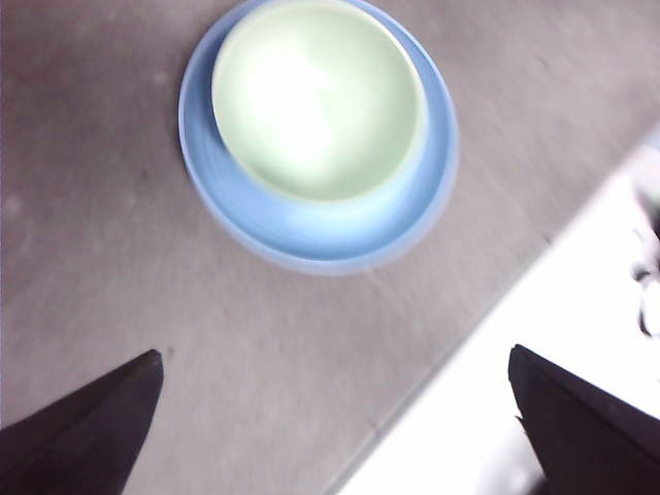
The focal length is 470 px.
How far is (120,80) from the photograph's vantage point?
318mm

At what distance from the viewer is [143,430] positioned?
0.368 feet

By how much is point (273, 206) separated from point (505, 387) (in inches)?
9.53

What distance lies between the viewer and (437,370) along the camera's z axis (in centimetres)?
37.4

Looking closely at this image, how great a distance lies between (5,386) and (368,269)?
0.250 metres

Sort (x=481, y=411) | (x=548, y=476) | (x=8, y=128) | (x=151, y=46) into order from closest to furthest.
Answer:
(x=548, y=476)
(x=8, y=128)
(x=151, y=46)
(x=481, y=411)

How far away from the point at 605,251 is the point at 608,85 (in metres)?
0.156

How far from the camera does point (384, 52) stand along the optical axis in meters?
0.327

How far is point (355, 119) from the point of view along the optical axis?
1.184 ft

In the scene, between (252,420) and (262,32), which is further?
(252,420)

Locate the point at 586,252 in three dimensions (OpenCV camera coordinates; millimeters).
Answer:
(222, 4, 421)

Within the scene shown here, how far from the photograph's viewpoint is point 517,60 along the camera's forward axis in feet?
1.347

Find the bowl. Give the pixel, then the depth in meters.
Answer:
(321,98), 0.357 meters

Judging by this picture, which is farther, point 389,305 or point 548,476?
point 389,305

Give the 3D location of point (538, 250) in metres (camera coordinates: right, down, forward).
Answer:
(0.174, 0.002, 0.407)

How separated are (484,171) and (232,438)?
28.7cm

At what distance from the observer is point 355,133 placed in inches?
14.19

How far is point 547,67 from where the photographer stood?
1.376 ft
